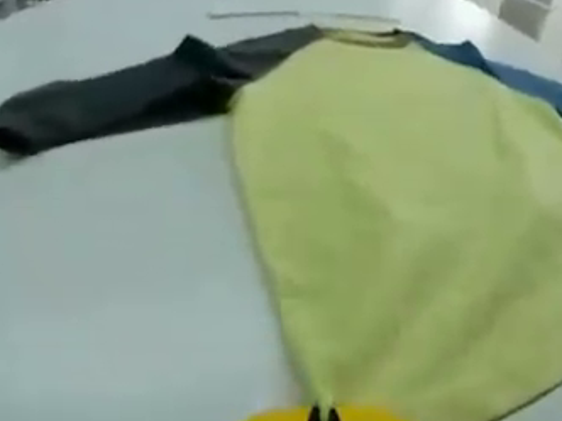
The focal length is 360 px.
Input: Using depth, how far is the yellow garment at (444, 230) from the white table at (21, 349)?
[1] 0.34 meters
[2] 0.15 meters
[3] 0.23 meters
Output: [3] 0.23 meters
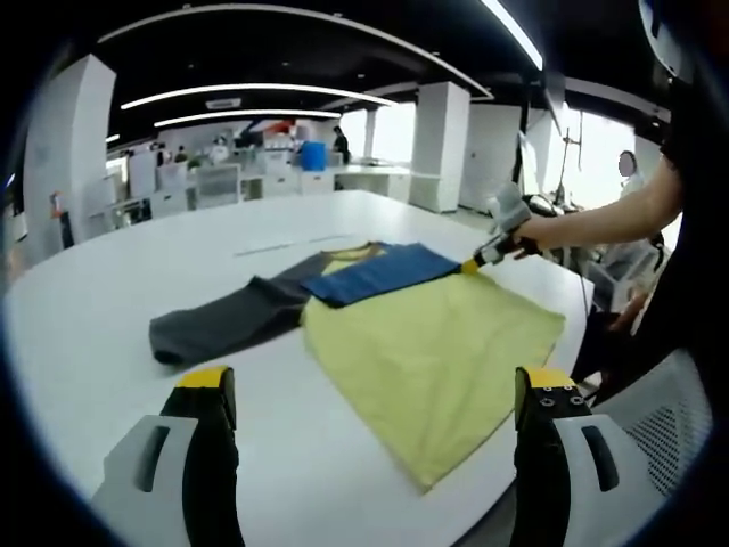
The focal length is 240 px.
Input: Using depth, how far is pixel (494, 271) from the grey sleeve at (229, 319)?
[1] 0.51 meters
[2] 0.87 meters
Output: [1] 0.51 meters
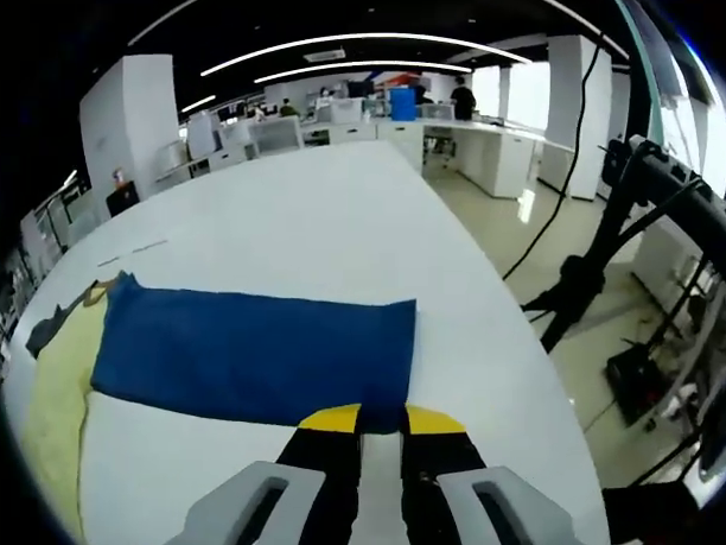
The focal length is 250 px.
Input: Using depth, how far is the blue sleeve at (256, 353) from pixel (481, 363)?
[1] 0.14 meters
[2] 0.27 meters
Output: [1] 0.14 meters
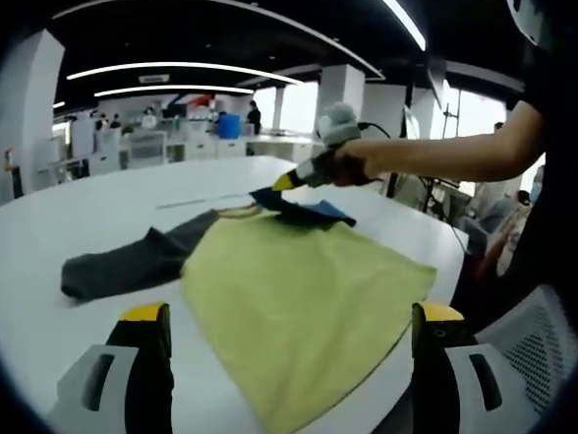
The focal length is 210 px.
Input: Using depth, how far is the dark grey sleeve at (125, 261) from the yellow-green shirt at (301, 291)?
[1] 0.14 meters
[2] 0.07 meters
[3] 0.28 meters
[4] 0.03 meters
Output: [3] 0.28 meters
